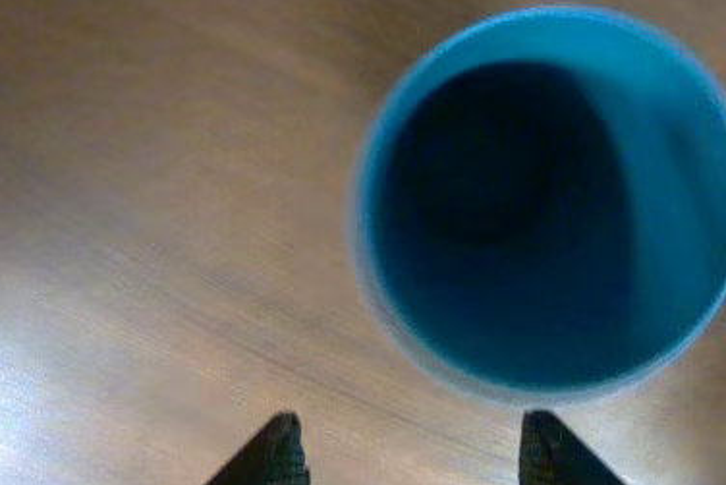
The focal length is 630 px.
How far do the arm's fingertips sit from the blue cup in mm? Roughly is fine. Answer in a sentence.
That's about 211 mm.

